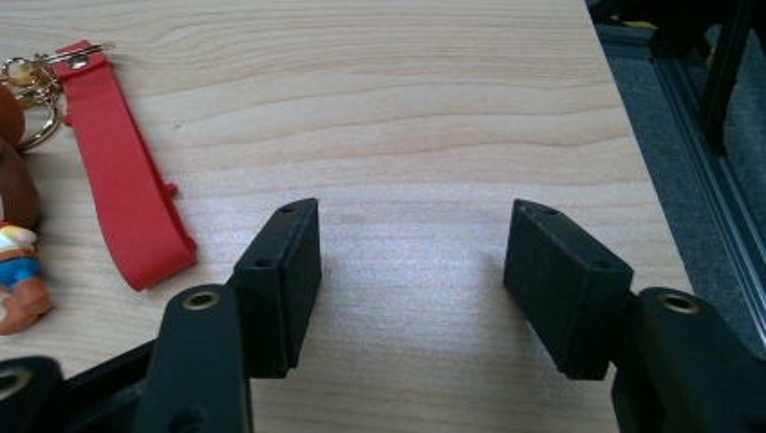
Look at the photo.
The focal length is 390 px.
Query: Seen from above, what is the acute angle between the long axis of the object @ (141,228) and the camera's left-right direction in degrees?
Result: 56°
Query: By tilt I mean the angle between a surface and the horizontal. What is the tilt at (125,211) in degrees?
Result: 5°
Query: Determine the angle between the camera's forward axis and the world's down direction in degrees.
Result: 29°
